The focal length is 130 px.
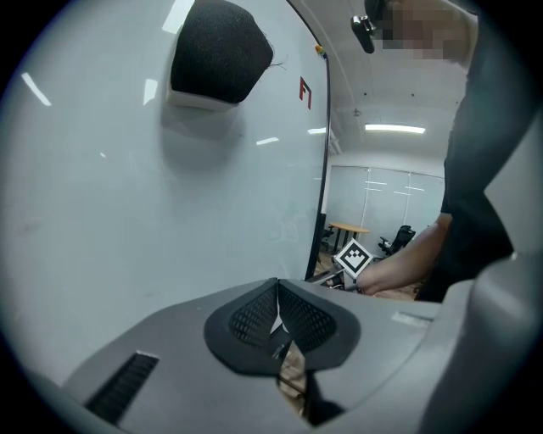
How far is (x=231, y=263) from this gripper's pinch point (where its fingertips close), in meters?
0.062

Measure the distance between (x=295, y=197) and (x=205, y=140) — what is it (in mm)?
167

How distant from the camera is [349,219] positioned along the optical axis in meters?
3.272

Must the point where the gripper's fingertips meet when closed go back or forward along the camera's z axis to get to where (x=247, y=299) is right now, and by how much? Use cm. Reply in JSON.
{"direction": "back", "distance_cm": 3.5}

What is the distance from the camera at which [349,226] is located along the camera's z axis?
293.9 cm

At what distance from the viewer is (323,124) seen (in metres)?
0.277

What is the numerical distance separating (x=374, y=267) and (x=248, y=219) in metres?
0.309

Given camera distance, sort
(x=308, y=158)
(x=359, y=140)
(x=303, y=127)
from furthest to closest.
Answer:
1. (x=359, y=140)
2. (x=308, y=158)
3. (x=303, y=127)

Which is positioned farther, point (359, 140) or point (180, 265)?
point (359, 140)

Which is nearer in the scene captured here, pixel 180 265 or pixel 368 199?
pixel 180 265

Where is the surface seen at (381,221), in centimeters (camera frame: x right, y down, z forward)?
(280.9, 13.6, 275.4)

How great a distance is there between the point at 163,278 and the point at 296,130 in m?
0.258

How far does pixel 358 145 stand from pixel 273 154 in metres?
4.237

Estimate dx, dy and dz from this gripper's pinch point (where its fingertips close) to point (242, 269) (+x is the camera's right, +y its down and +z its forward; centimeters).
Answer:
(-4.7, 1.3, 4.2)

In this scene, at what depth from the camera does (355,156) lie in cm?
310.4

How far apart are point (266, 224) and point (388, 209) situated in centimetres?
386.3

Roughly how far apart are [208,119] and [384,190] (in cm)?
399.6

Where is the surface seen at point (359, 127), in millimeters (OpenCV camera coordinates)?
(2231, -2313, 2557)

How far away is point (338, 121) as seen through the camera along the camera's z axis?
2.634 m

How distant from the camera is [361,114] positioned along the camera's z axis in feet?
7.181

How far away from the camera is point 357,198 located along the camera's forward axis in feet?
10.283

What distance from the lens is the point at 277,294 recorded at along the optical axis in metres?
0.098

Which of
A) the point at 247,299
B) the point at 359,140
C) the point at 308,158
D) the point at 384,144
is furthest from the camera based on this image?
the point at 359,140

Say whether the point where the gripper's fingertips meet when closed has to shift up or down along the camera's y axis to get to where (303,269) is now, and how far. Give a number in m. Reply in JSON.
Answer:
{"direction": "down", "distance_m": 0.095}

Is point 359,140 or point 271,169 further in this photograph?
point 359,140

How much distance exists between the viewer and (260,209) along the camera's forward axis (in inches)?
6.30

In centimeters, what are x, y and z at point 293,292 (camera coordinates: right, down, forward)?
(1.5, 5.5, 8.4)
